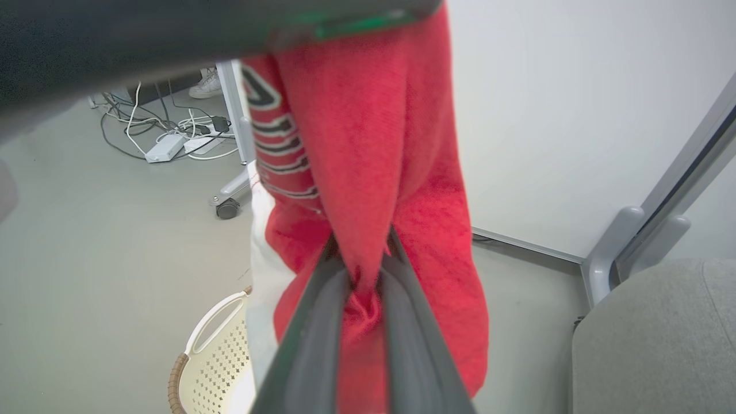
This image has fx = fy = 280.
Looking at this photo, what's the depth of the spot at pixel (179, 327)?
~56.6 centimeters.
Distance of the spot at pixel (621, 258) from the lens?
~59.3 centimeters.
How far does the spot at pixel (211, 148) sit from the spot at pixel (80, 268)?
~62.8 centimeters.
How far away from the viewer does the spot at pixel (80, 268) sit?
~67.2 centimeters.
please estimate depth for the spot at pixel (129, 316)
~58.0 centimeters.
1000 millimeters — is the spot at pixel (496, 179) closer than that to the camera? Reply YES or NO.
YES.
